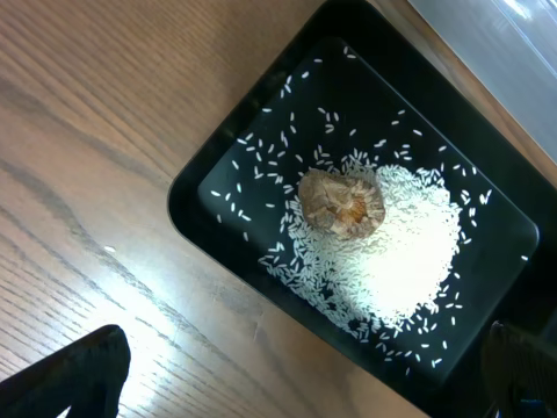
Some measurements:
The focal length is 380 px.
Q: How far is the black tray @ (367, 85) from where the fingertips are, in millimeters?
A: 231
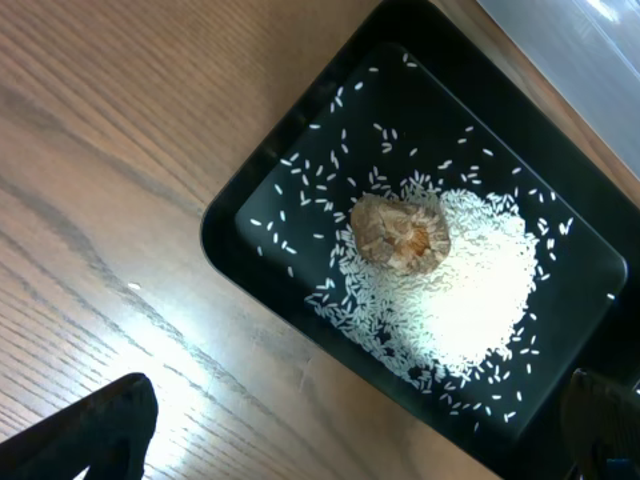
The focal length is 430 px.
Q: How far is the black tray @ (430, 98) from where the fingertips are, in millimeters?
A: 231
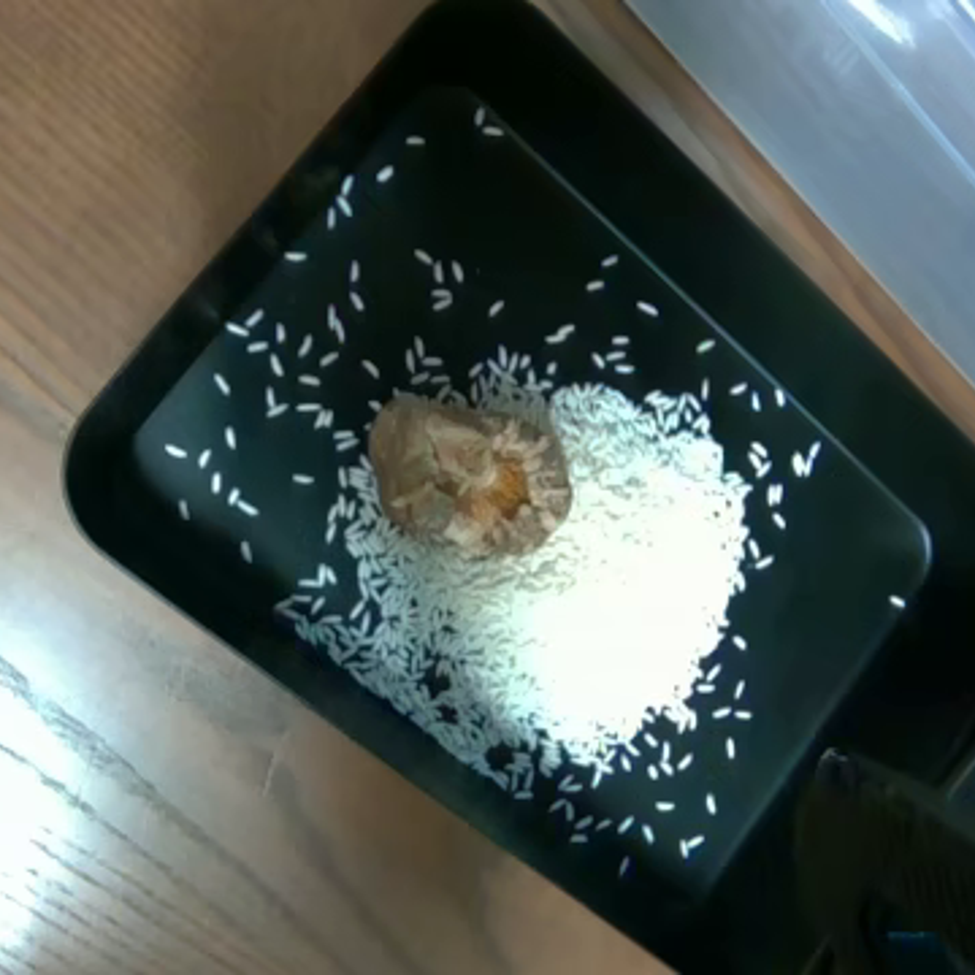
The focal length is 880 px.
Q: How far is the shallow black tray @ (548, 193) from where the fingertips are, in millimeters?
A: 231
